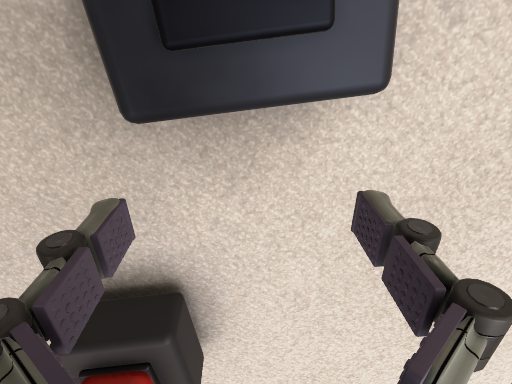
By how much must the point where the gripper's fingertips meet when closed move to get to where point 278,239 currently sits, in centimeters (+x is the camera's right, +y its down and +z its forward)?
(2.5, 3.0, 10.8)

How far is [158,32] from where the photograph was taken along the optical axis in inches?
4.44

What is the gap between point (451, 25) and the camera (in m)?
0.175

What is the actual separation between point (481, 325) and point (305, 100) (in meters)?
0.105

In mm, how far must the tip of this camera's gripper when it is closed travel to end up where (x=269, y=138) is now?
82

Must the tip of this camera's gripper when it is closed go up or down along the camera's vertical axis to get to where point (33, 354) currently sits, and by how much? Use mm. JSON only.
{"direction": "down", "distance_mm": 28}

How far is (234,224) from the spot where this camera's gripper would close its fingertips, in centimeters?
10.0

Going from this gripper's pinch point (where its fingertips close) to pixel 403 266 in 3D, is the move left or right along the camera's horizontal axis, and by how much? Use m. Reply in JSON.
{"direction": "right", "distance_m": 0.056}

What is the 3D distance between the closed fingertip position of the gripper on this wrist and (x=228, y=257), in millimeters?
125

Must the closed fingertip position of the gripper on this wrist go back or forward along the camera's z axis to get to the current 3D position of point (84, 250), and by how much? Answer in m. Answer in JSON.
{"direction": "back", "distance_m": 0.039}

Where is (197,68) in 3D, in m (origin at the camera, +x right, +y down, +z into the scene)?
(-0.025, -0.053, 0.125)

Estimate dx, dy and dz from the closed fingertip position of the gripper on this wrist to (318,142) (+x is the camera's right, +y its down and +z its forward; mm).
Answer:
(51, -46, 67)

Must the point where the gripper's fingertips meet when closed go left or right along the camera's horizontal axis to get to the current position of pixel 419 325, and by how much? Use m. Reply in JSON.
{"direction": "right", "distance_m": 0.058}

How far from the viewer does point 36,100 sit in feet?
0.607

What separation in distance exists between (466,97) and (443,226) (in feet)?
0.356

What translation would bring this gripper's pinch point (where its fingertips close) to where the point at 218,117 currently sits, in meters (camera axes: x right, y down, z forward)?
(-0.019, -0.061, 0.056)

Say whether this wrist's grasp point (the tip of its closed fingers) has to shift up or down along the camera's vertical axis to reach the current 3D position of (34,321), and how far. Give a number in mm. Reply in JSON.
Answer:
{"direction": "down", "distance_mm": 27}

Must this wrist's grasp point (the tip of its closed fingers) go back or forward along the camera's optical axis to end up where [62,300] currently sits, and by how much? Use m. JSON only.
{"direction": "back", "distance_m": 0.053}

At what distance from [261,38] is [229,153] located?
0.101 metres

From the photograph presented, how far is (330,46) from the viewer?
0.123m
